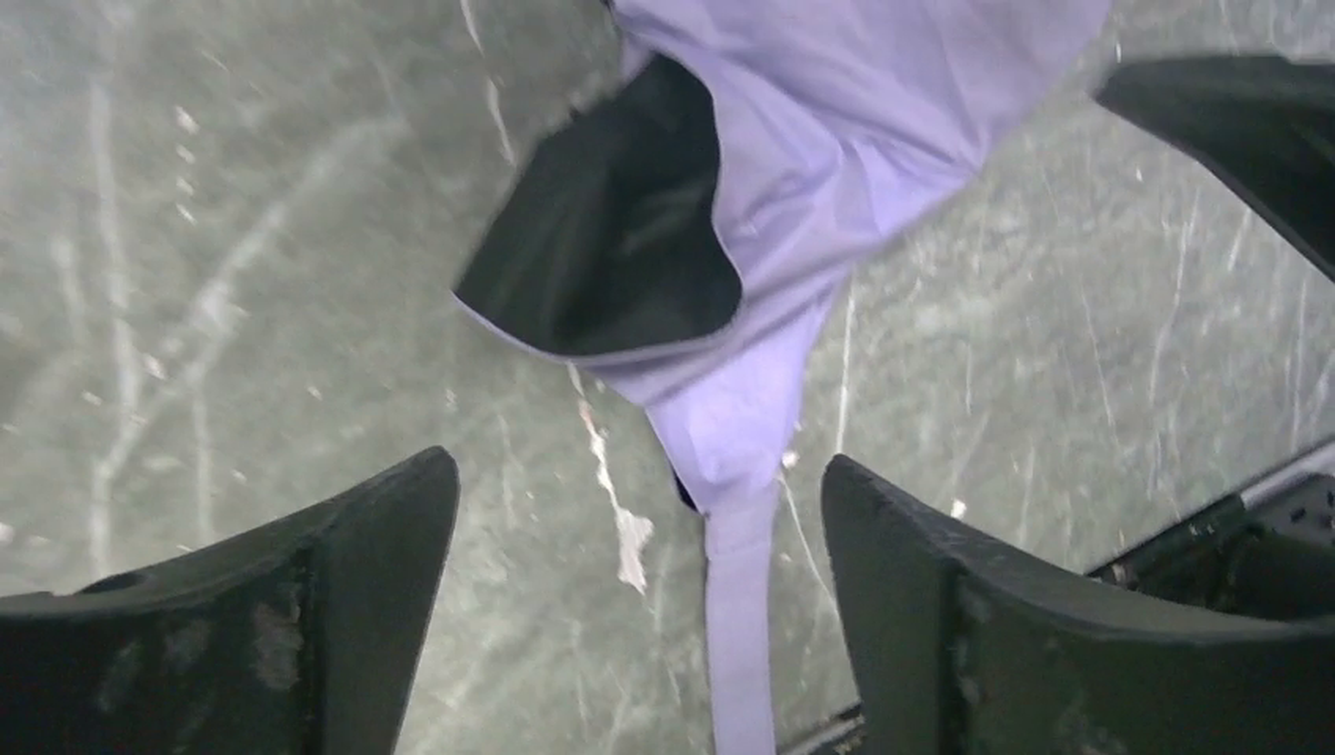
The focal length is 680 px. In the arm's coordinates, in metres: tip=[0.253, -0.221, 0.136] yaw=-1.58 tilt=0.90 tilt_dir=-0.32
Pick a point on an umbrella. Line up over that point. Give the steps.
Umbrella: pixel (803, 118)
Spot straight below the gripper: (532, 411)
Error right in the picture ≈ 0.072 m
Error up in the picture ≈ 0.100 m
Picture right, in the arm's axes = (cos(yaw), sin(yaw)) = (cos(-1.58), sin(-1.58)) = (-0.009, -1.000)
Picture up, in the arm's axes = (-sin(yaw), cos(yaw)) = (1.000, -0.009)
Move = error right × picture right + error up × picture up = 0.072 × (-0.009, -1.000) + 0.100 × (1.000, -0.009) = (0.099, -0.073) m
Goal = tip + move = (0.253, -0.221) + (0.099, -0.073) = (0.352, -0.294) m
Length of the move = √(0.099² + (-0.073)²) = 0.123 m
Lined up to begin with (within 0.02 m)? 0.123 ≥ 0.02, so no
